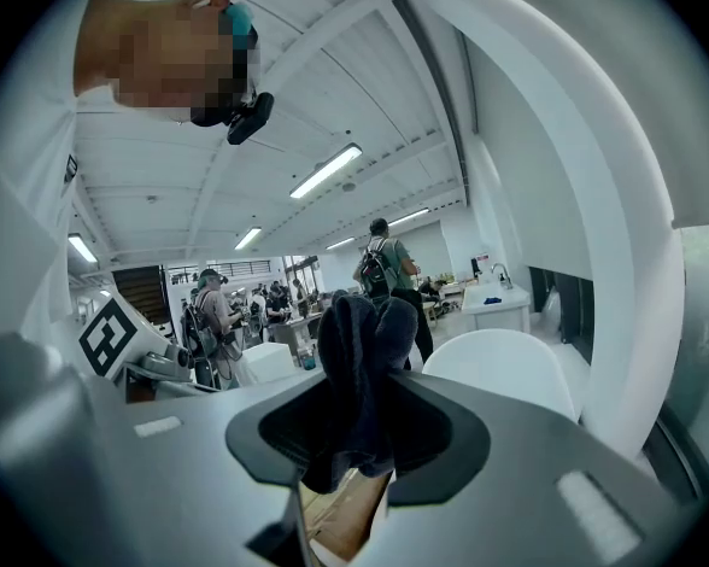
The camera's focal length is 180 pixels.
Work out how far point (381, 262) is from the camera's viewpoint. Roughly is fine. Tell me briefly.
Close to 1.7 m.
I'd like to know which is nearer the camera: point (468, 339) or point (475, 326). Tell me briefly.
That's point (468, 339).
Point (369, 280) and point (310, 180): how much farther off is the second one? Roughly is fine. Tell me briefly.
Roughly 0.4 m.
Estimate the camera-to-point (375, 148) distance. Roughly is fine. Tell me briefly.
2.2 m, roughly.
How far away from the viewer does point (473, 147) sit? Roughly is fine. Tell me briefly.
The camera is 1.6 m from point (473, 147).
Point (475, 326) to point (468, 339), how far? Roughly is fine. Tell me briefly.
Around 0.3 m.
